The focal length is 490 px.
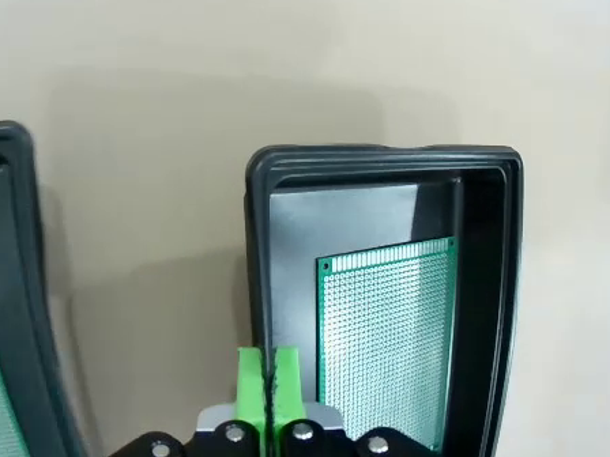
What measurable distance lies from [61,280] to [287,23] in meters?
0.15

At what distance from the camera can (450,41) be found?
0.841 ft

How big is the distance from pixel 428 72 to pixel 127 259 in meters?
0.18

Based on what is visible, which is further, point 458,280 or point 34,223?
point 458,280

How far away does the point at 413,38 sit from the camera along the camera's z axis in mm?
245

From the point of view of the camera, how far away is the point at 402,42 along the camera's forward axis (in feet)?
0.80

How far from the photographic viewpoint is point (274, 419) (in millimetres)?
114

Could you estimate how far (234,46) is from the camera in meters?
0.20

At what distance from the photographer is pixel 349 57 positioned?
229 millimetres

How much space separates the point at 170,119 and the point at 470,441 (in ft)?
0.64

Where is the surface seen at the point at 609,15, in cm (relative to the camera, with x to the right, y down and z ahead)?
(26.5, -18.1, 33.7)

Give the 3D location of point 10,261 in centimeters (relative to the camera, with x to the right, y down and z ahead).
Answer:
(-11.5, 1.3, 16.7)

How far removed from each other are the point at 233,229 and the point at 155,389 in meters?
0.08

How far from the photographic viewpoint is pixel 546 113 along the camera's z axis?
30.2 cm

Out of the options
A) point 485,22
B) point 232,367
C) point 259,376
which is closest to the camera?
point 259,376

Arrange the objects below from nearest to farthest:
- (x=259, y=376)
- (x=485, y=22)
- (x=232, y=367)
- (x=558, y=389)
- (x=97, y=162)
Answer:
(x=259, y=376), (x=97, y=162), (x=232, y=367), (x=485, y=22), (x=558, y=389)

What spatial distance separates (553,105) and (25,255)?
0.33m

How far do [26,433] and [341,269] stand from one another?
0.15 meters

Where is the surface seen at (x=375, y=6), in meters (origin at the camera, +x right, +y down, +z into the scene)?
(0.037, -0.114, 0.233)

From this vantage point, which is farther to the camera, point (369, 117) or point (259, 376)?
point (369, 117)

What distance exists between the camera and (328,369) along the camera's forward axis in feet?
0.60

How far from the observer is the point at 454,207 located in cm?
19.4

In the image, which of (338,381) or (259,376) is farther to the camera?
(338,381)
